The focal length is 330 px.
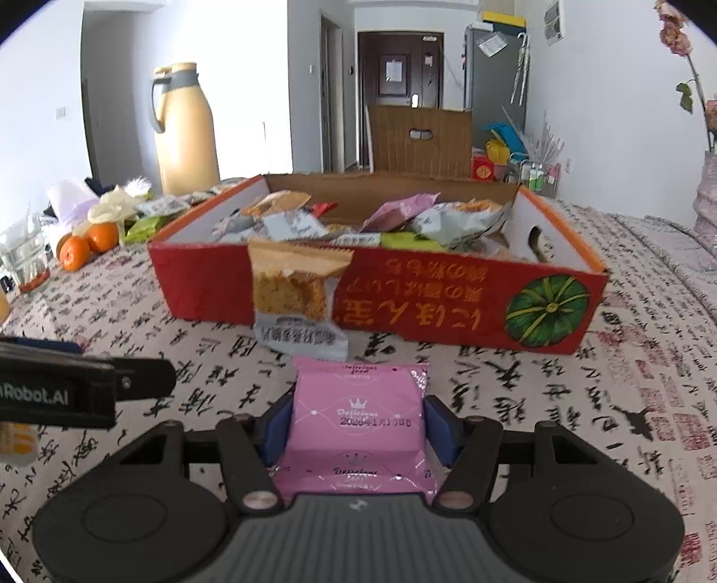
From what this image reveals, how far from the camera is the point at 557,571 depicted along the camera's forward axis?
33mm

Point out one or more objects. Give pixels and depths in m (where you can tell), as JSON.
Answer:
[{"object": "red cardboard box", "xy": [448, 301], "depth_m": 0.199}, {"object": "pink snack packet", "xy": [359, 417], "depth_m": 0.124}, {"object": "glass", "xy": [27, 256]}, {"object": "yellow thermos jug", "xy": [186, 130], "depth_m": 0.535}, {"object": "wooden chair", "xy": [419, 139], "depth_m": 1.061}]

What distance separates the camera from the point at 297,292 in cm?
18.6

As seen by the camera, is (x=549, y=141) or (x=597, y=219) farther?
(x=549, y=141)

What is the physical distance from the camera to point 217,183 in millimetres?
649

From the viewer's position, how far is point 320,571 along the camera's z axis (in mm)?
39

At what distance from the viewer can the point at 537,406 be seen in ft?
0.581

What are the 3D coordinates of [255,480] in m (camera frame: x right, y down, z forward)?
(-0.022, 0.033, 0.062)

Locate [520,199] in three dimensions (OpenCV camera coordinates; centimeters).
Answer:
(18.7, -14.5, 33.7)

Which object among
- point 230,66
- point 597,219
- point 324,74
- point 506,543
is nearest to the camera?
point 506,543

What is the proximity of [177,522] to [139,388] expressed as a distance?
95 mm

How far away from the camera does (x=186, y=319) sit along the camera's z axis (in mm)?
251

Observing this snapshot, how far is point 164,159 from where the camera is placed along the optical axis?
0.560 meters

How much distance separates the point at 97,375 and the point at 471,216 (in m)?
0.231

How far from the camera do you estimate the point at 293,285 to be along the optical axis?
0.182 m

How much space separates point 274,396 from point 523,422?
14.5cm

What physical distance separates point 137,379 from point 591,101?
1.915 metres

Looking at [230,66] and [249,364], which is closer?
[249,364]
